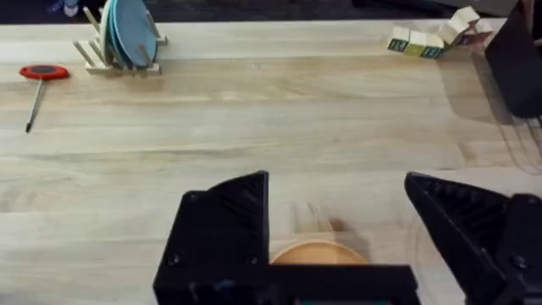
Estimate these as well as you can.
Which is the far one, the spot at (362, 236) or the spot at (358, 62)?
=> the spot at (358, 62)
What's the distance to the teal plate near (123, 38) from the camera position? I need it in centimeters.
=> 47.0 centimetres
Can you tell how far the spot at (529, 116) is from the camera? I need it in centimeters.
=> 48.1 centimetres
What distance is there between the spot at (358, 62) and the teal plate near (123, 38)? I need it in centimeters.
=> 40.0 centimetres
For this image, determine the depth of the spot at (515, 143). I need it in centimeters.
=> 51.0 centimetres
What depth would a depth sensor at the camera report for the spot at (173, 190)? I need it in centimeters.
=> 46.9 centimetres
